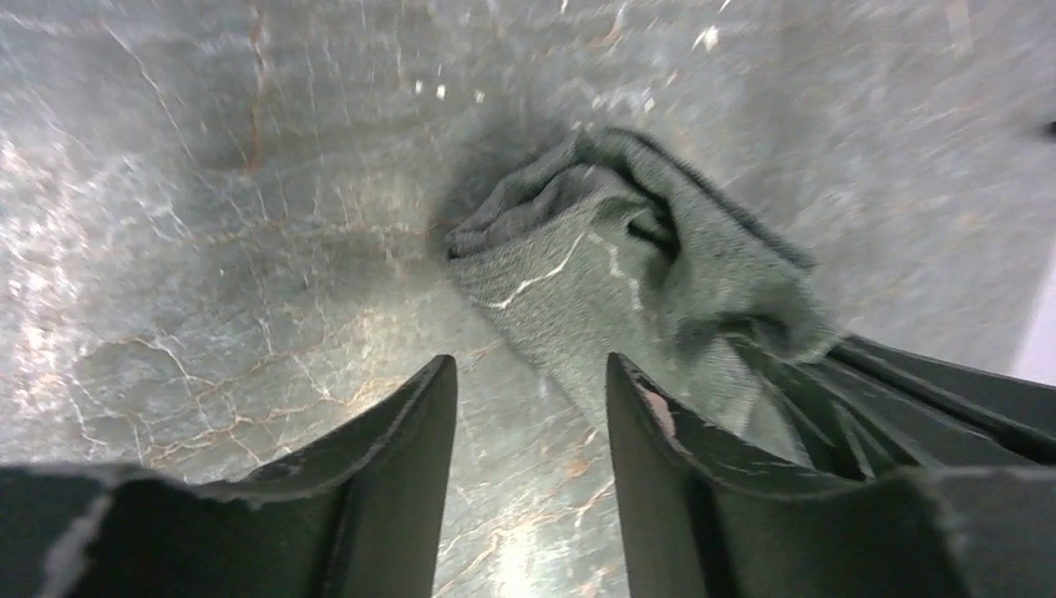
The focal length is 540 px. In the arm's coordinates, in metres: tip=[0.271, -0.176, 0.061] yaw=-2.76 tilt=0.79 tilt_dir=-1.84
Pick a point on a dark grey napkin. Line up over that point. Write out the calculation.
Dark grey napkin: at (610, 261)
Going straight down, the gripper lands at: (449, 315)
Offset right in the picture: about 0.050 m
Offset up in the picture: about 0.020 m
Picture right, in the arm's axes = (cos(yaw), sin(yaw)) = (cos(-2.76), sin(-2.76)) = (-0.928, -0.372)
Picture up, in the arm's axes = (-sin(yaw), cos(yaw)) = (0.372, -0.928)
Move = offset right * picture right + offset up * picture up = 0.050 * (-0.928, -0.372) + 0.020 * (0.372, -0.928) = (-0.039, -0.037) m
Goal = tip + move = (0.271, -0.176) + (-0.039, -0.037) = (0.232, -0.213) m
Length of the move = sqrt((-0.039)^2 + (-0.037)^2) = 0.054 m
Already lined up (within 0.02 m)? 0.054 >= 0.02, so no
